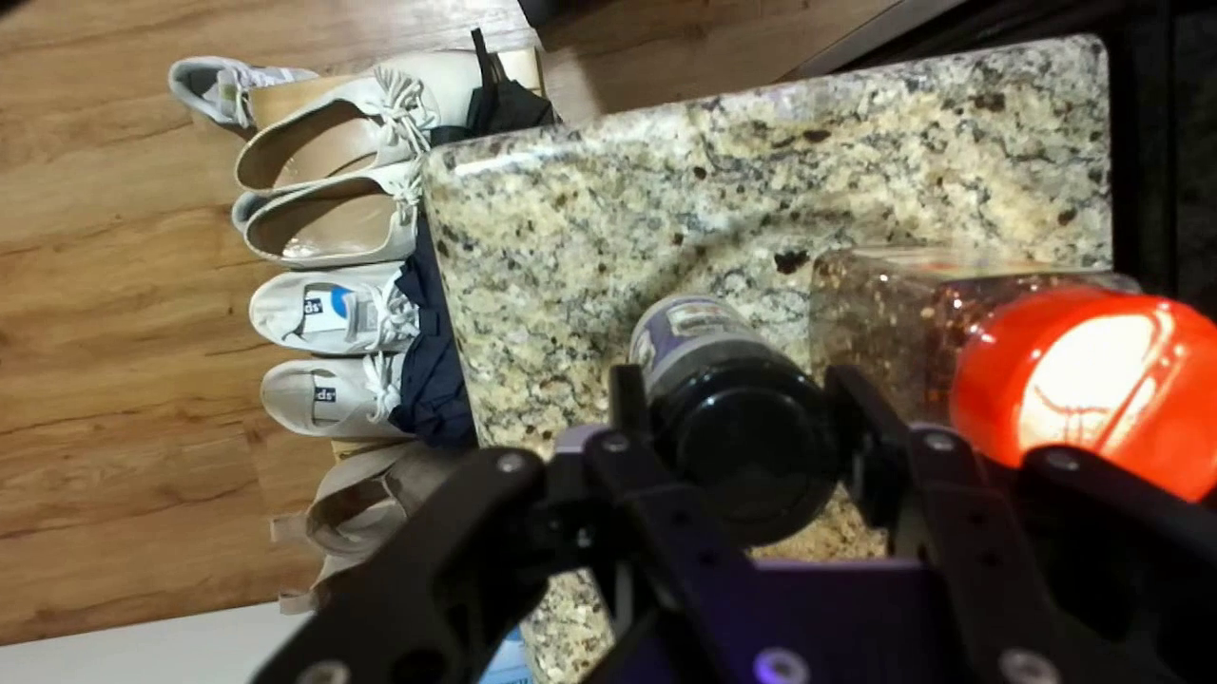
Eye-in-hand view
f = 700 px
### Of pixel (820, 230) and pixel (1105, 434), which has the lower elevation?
Pixel (820, 230) is lower.

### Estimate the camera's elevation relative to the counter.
The camera is at 29.2 centimeters.

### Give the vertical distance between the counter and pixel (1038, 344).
It's 14.4 centimeters up.

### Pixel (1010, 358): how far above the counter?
It's 14.0 centimeters up.

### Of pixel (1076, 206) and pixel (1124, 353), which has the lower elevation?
Pixel (1076, 206) is lower.

